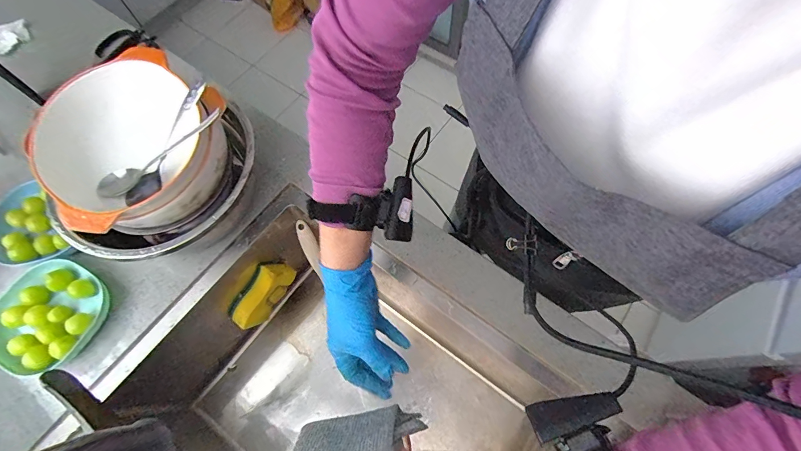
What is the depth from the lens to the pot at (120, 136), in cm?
45.3
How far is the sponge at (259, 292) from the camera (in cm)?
59.9
